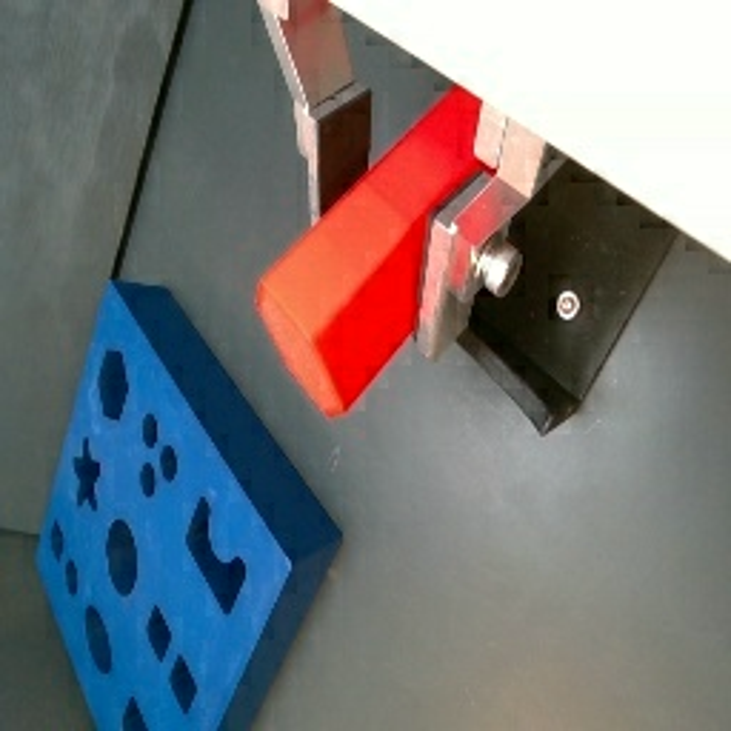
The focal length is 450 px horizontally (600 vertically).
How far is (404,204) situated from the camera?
0.448 feet

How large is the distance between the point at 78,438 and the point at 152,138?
0.20 metres

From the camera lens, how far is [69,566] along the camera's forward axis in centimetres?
38.1

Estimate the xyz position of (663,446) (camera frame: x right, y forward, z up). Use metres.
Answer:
(0.132, 0.191, -0.025)

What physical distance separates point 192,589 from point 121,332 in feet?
0.50

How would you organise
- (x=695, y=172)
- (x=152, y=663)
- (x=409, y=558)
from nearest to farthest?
1. (x=695, y=172)
2. (x=409, y=558)
3. (x=152, y=663)

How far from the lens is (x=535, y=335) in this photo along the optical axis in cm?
21.3

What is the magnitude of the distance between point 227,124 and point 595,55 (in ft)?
1.07

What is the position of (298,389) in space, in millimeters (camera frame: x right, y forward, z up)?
(-39, 302, -11)

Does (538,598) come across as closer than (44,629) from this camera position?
Yes

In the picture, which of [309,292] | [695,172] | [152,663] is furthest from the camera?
[152,663]

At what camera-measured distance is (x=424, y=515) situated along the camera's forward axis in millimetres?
252

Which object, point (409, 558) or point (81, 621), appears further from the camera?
point (81, 621)

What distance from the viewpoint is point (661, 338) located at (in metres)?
0.19

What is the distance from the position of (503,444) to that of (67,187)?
392 mm

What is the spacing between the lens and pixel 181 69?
0.37 metres

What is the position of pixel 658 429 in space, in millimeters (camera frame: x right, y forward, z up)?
(130, 192, -20)

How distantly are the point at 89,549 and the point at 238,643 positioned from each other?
0.567 ft

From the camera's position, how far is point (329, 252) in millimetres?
127

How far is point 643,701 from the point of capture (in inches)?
7.67

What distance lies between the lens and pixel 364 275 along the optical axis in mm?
122

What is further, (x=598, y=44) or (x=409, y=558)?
(x=409, y=558)

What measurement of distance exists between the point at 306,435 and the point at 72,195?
0.28 meters
